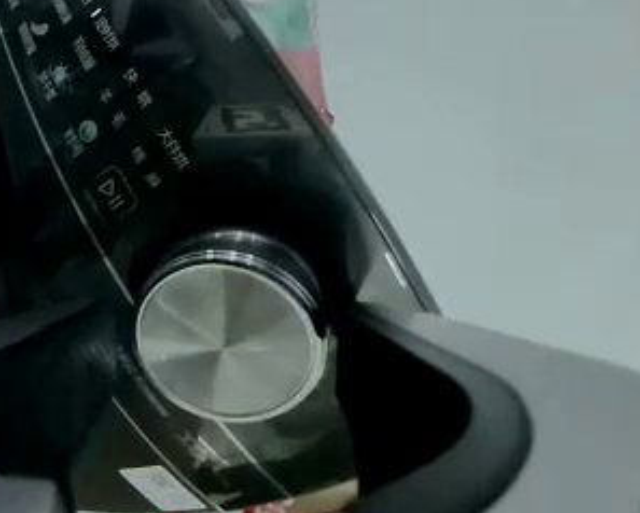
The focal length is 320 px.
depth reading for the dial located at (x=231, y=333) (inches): 4.7
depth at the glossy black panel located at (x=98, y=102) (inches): 3.7
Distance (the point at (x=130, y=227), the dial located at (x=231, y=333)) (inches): 2.2
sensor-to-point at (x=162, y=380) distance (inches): 4.9
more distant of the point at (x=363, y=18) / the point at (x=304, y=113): point at (x=363, y=18)
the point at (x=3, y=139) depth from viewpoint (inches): 3.8
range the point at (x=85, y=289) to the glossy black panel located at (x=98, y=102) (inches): 3.3
